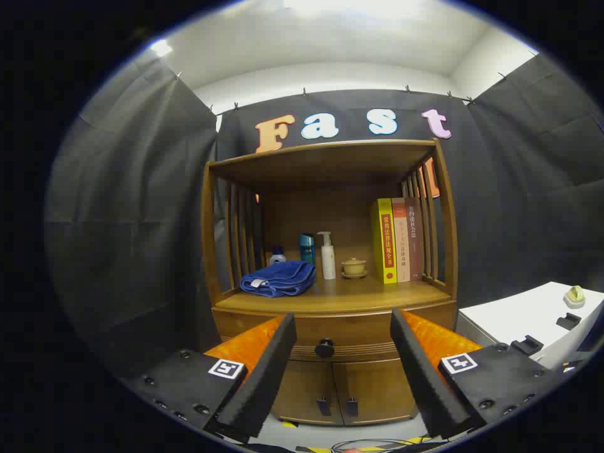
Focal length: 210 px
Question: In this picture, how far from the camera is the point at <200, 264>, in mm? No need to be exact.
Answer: approx. 996mm

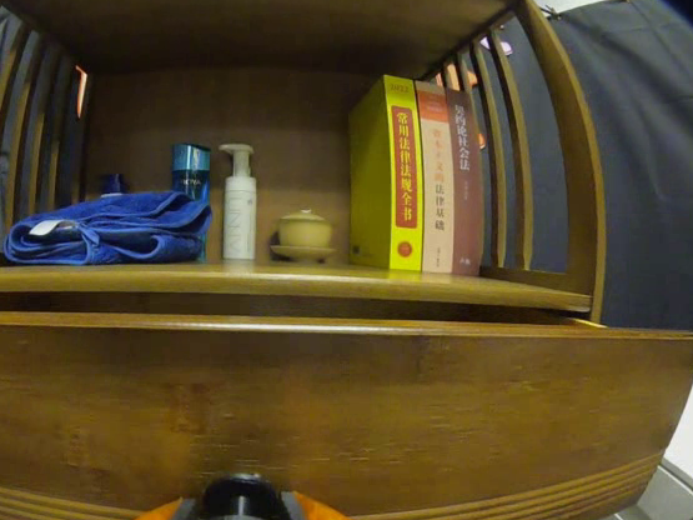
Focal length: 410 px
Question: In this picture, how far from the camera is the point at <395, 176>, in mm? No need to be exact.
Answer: approx. 471mm

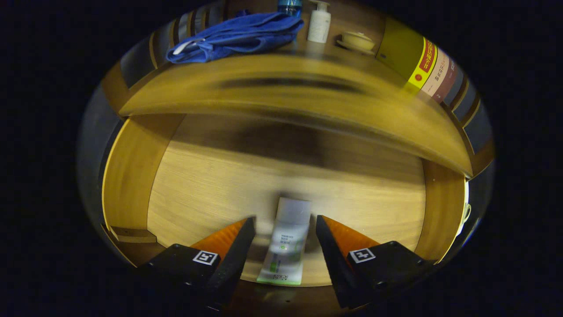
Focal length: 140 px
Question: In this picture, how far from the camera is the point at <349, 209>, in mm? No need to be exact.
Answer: approx. 163mm

